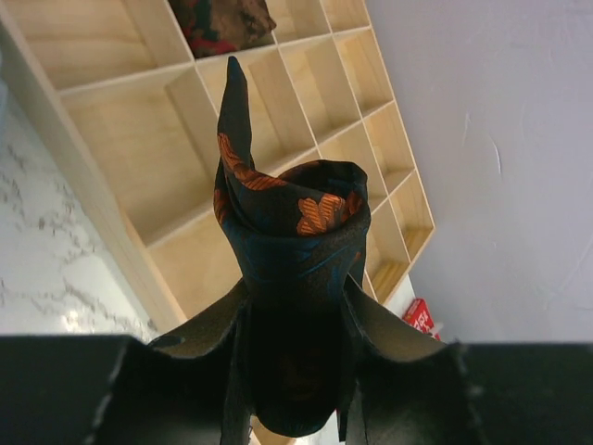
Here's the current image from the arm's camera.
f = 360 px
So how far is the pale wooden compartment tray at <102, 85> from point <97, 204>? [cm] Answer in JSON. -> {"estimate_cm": 7.8}
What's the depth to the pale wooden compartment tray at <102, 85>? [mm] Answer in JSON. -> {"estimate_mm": 236}
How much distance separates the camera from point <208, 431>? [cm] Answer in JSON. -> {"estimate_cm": 6.0}
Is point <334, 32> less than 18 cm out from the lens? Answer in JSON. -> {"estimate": false}
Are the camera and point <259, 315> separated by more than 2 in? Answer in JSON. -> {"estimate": true}
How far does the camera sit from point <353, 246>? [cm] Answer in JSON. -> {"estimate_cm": 10.4}
